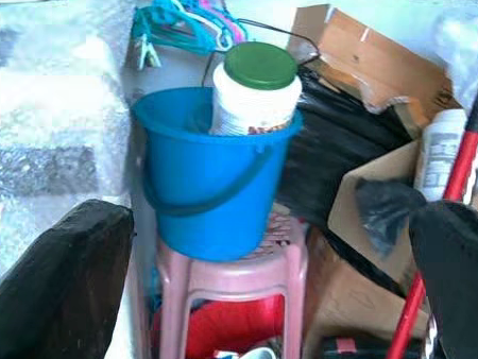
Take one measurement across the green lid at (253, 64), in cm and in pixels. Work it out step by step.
Physical size ≈ 10.3 cm
Edge pixels: (225, 59), (295, 73)
Apparent size = √((295 − 225)² + (73 − 59)²) = 71 px
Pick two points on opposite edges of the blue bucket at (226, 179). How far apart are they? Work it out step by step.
Physical size ≈ 21.8 cm
Edge pixels: (146, 157), (274, 193)
Apparent size = √((274 − 146)² + (193 − 157)²) = 133 px
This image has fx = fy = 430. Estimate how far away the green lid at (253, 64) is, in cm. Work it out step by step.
Distance from the camera = focal length × physical size / apparent size = 430 × 10.3 / 71 = 62.4 cm
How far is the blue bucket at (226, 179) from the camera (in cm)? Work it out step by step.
Distance from the camera = focal length × physical size / apparent size = 430 × 21.8 / 133 = 70.5 cm
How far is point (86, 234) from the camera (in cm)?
7.8
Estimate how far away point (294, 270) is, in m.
0.807
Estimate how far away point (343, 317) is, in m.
0.917
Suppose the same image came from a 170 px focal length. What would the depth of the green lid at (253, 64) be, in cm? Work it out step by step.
Distance from the camera = focal length × physical size / apparent size = 170 × 10.3 / 71 = 24.7 cm
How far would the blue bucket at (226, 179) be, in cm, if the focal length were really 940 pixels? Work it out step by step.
Distance from the camera = focal length × physical size / apparent size = 940 × 21.8 / 133 = 154.1 cm
